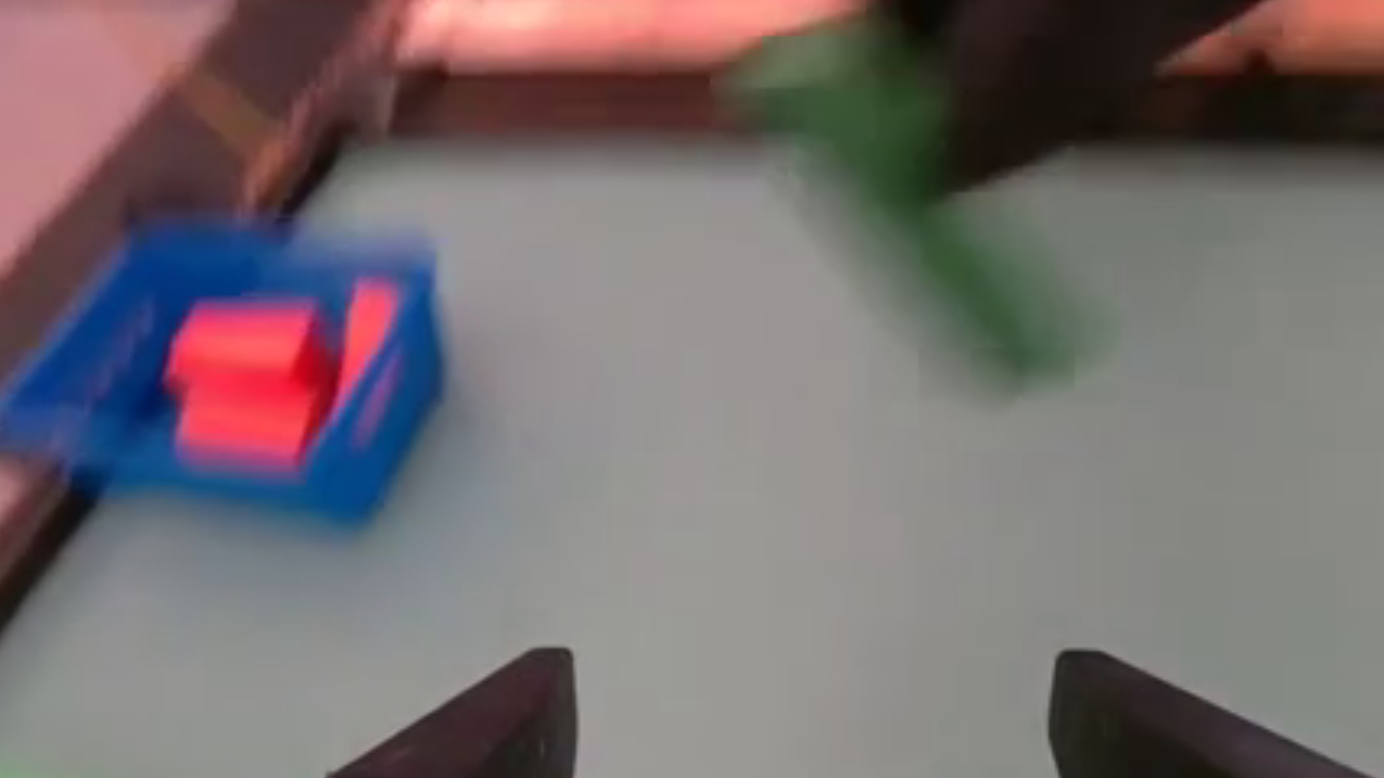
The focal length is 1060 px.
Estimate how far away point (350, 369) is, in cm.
42.0
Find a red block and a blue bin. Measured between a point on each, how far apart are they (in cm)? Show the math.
Red block: at (249, 343), depth: about 43.4 cm
Blue bin: at (83, 408), depth: about 43.0 cm
Offset across the image: about 7.2 cm
Depth offset = 43.4 - 43.0 = 0.4 cm
Straight-line distance = sqrt(offset across the image^2 + depth offset^2) = sqrt(7.2^2 + 0.4^2) = 7.2 cm
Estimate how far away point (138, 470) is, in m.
0.413
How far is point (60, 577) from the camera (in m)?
0.425
